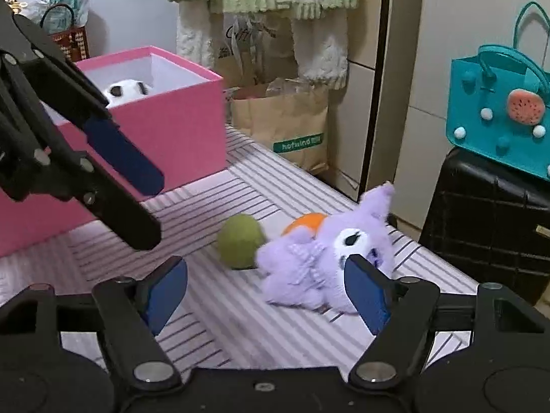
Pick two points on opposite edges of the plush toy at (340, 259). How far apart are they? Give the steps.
Physical size ~ 10.0 cm
Endpoints: (261, 292), (391, 239)
Size in pixels = sqrt((391 - 261)**2 + (292 - 239)**2) = 140 px
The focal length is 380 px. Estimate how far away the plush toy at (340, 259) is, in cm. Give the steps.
Depth = focal length * physical size / size in pixels = 380 * 10.0 / 140 = 27.1 cm
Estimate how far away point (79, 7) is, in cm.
111.8
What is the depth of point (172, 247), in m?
0.314
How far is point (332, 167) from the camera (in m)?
1.439
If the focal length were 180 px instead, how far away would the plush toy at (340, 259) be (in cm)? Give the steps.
Depth = focal length * physical size / size in pixels = 180 * 10.0 / 140 = 12.9 cm
